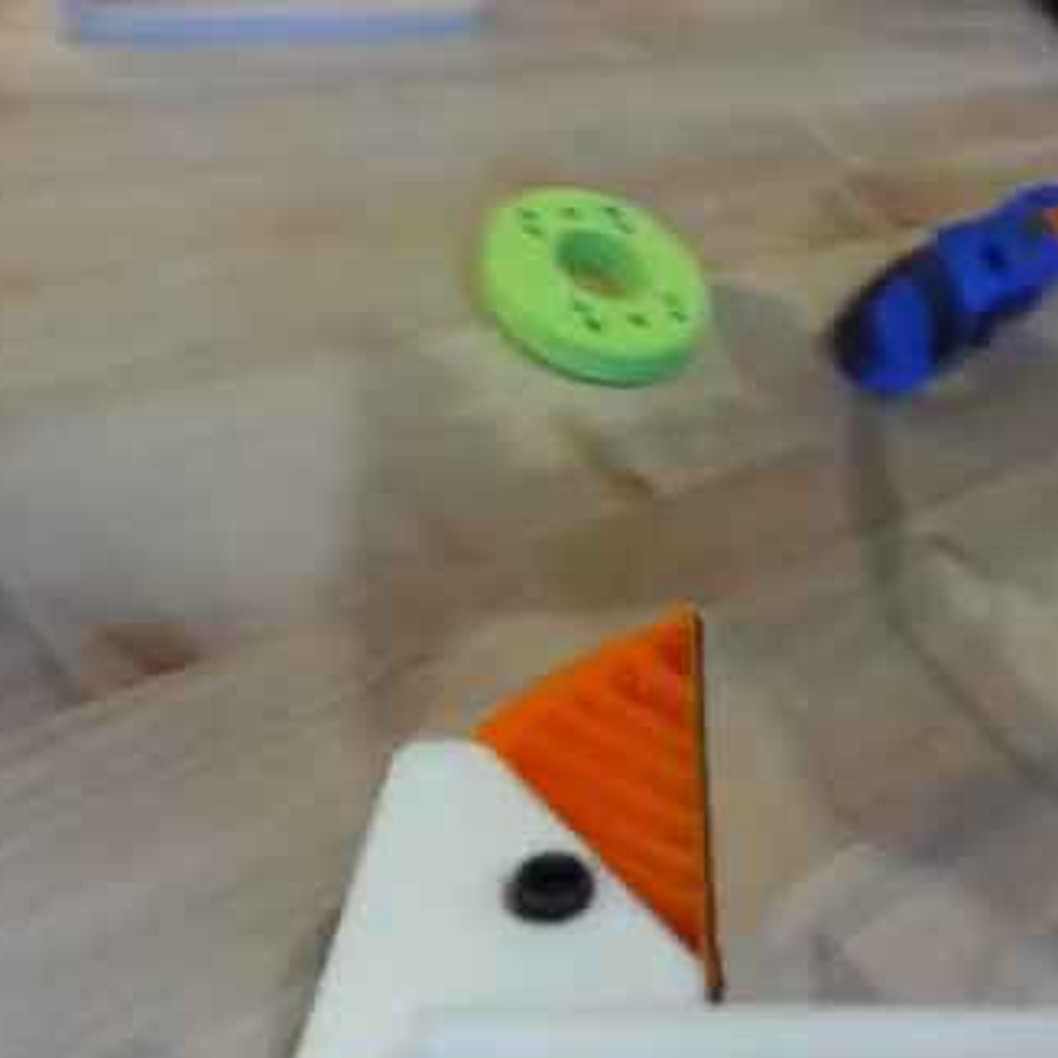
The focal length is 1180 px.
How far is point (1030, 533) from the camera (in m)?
0.487
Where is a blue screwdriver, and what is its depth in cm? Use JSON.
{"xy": [959, 290], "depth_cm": 50.5}
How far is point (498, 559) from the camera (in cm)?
38.1
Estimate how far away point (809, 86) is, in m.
0.628
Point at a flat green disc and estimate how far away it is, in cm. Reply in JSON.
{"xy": [598, 277], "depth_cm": 47.0}
